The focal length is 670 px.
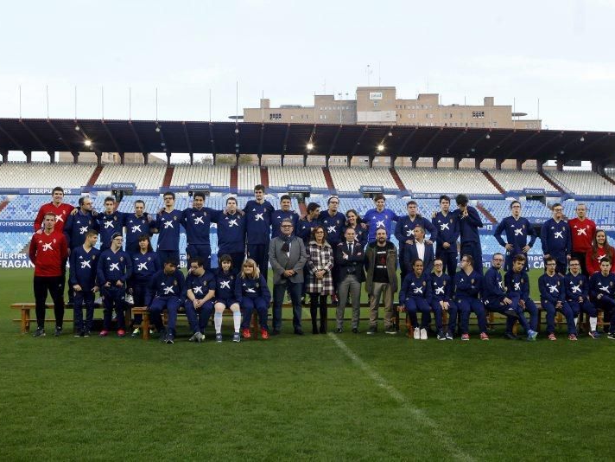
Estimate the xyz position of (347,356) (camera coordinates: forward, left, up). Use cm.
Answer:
(851, -51, -159)

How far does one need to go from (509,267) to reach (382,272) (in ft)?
6.90

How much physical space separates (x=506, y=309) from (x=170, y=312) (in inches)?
199

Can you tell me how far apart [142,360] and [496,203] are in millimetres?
38877

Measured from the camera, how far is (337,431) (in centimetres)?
516

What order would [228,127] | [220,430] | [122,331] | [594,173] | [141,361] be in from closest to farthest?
[220,430], [141,361], [122,331], [228,127], [594,173]

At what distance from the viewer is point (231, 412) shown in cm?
572

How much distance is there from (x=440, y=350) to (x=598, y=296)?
331cm

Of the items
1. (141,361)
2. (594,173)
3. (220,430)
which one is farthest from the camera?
(594,173)

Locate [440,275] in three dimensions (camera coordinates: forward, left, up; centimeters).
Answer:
(1044, -206, -69)

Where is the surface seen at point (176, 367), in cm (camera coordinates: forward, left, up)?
(778, 151, -157)

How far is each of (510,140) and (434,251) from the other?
110ft

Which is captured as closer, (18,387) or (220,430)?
(220,430)

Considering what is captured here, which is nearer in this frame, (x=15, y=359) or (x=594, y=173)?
(x=15, y=359)

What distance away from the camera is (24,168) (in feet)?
149

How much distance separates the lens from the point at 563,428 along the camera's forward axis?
5252 millimetres

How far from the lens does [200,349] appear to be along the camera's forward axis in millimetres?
9111

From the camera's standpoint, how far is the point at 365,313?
564 inches

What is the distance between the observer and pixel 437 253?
452 inches

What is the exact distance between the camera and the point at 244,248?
11.3 metres

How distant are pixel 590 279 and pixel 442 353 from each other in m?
3.67

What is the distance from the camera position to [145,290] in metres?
10.6

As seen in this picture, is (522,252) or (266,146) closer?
(522,252)
